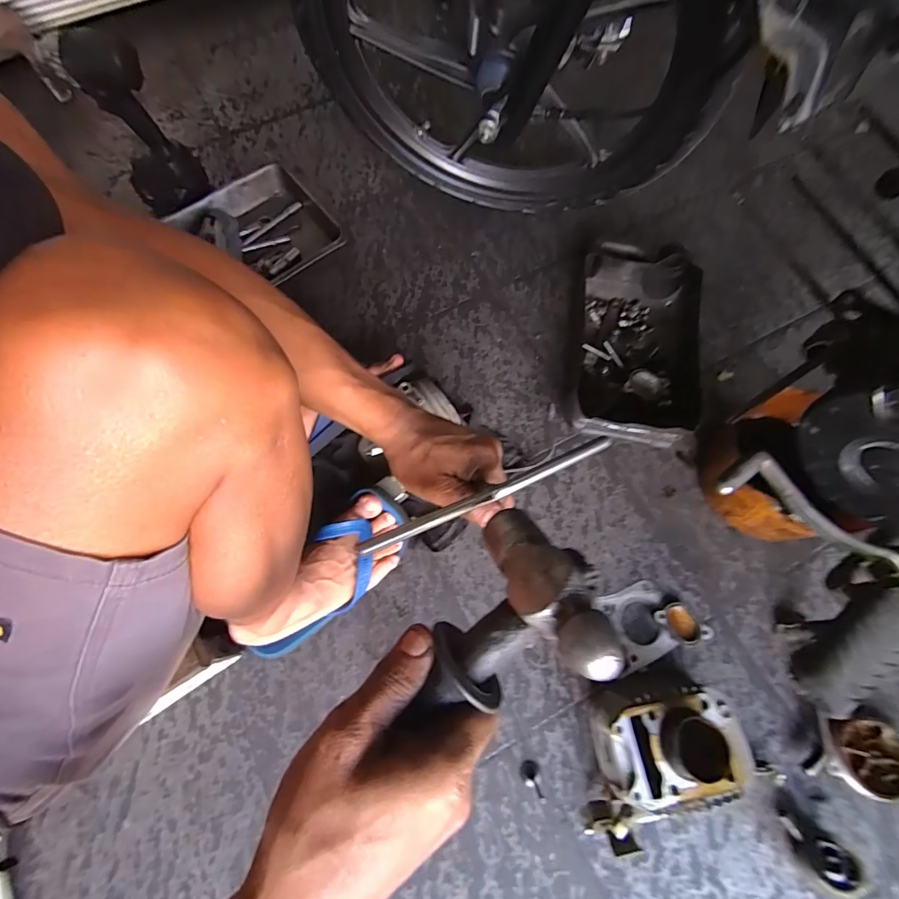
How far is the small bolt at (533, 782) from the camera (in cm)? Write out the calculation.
Edge pixels: (531, 759), (538, 799)
Real span: about 4.7 cm
Span in pixels = sqrt((538 - 531)^2 + (799 - 759)^2) = 41 px
Focal length: about 430 px
Distance = focal length * real span / span in pixels = 430 * 4.7 / 41 = 49.3 cm
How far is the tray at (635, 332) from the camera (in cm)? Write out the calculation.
Edge pixels: (635, 245), (633, 443)
Real span: about 30.4 cm
Span in pixels = sqrt((635 - 633)^2 + (443 - 245)^2) = 198 px
Distance = focal length * real span / span in pixels = 430 * 30.4 / 198 = 66.0 cm
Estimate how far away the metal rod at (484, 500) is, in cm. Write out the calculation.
Edge pixels: (358, 551), (612, 441)
Real span: about 19.4 cm
Span in pixels = sqrt((612 - 358)^2 + (551 - 441)^2) = 277 px
Distance = focal length * real span / span in pixels = 430 * 19.4 / 277 = 30.1 cm
